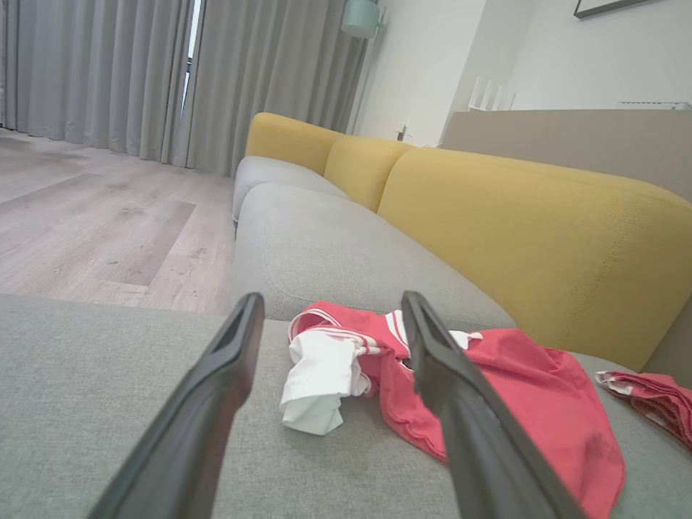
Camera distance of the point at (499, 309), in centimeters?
77.2cm
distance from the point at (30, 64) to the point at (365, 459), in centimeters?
384.7cm
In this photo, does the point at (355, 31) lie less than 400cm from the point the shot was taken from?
Yes
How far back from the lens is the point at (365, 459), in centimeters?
23.2cm
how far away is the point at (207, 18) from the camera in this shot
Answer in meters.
2.909m
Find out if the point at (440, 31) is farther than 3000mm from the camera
No
